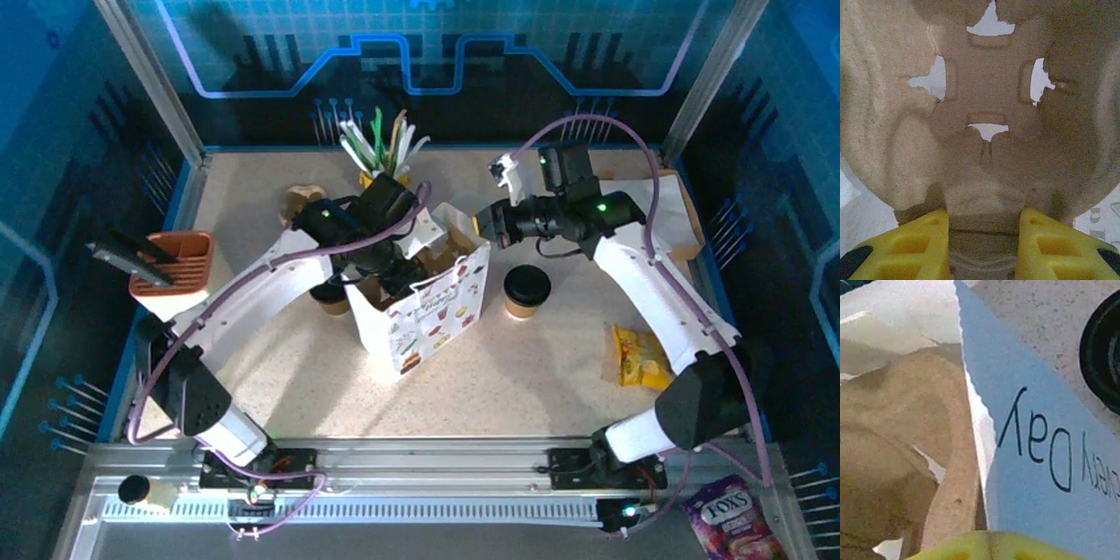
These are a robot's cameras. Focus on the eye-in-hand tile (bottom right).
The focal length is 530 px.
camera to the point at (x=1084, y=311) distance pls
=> 15.5 inches
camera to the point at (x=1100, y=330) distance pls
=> 13.5 inches
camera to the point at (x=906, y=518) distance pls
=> 8.2 inches
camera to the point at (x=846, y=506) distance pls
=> 7.8 inches
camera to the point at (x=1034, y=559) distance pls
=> 3.2 inches
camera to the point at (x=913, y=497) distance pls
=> 8.1 inches
